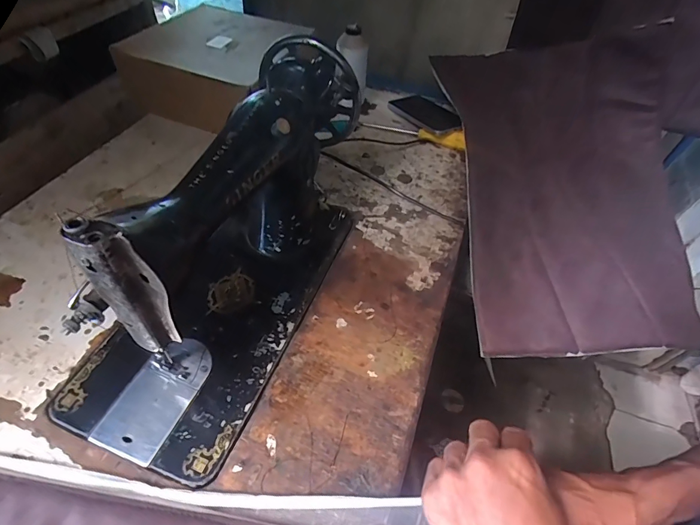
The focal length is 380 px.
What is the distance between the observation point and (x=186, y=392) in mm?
368

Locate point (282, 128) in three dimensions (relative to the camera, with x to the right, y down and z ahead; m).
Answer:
(-0.063, -0.126, 0.356)

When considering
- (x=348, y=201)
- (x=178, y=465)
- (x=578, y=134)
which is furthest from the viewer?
(x=578, y=134)

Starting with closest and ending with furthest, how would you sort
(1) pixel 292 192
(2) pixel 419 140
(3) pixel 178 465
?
(3) pixel 178 465 → (1) pixel 292 192 → (2) pixel 419 140

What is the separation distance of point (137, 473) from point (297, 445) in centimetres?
13.5

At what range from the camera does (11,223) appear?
1.605ft

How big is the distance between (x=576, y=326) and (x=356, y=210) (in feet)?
1.115

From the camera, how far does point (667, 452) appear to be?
1.097 meters

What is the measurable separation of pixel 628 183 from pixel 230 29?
0.808m

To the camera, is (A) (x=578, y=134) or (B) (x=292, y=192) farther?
(A) (x=578, y=134)

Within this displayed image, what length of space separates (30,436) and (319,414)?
0.254m

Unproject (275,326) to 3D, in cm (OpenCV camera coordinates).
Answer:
(-8.3, 7.1, 42.3)

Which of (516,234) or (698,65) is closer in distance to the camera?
(516,234)

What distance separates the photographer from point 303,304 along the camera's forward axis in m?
0.444

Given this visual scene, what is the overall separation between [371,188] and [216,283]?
0.271 metres

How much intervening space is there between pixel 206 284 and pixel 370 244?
214mm

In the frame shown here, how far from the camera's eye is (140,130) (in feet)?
2.093

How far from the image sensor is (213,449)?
33.8 centimetres

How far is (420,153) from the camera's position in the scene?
0.658 metres

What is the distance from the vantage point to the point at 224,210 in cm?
32.5

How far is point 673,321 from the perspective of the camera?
505mm

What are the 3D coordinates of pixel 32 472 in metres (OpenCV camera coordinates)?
(-0.259, 0.171, 0.309)

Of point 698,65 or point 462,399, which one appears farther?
point 462,399
